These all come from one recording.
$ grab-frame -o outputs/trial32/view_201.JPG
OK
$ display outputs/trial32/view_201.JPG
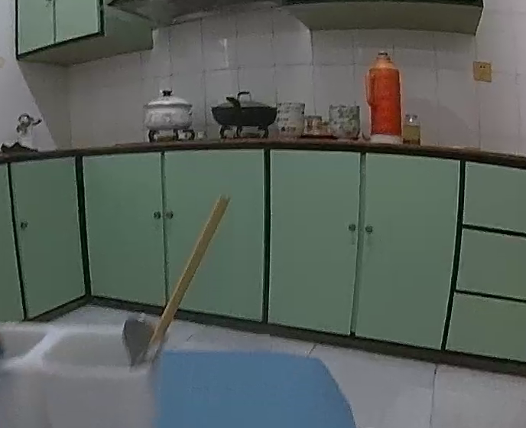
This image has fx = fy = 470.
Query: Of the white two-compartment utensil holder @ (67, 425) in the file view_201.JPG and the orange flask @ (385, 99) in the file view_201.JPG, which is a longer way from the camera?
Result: The orange flask.
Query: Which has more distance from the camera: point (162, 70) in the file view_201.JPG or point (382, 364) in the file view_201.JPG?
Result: Point (162, 70) in the file view_201.JPG.
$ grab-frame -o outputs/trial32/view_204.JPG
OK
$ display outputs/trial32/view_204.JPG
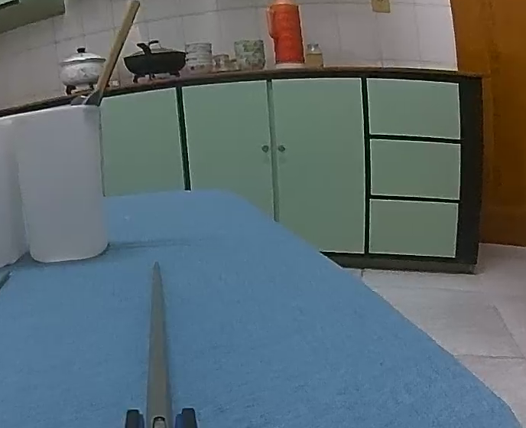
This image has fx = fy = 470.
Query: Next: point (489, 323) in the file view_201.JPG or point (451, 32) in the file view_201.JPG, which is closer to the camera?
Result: Point (489, 323) in the file view_201.JPG.
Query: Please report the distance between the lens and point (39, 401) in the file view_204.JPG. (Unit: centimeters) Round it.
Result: 16 centimeters.
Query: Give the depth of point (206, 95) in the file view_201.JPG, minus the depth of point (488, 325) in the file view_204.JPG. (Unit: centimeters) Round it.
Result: 108 centimeters.
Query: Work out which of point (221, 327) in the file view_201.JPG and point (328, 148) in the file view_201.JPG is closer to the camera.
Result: Point (328, 148) in the file view_201.JPG.
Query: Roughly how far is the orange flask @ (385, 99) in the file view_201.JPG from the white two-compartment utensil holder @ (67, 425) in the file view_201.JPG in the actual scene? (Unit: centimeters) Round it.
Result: 163 centimeters.
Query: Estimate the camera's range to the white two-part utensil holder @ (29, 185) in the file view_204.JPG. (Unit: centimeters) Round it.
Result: 33 centimeters.
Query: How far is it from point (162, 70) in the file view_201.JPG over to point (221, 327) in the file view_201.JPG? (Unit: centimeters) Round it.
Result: 144 centimeters.
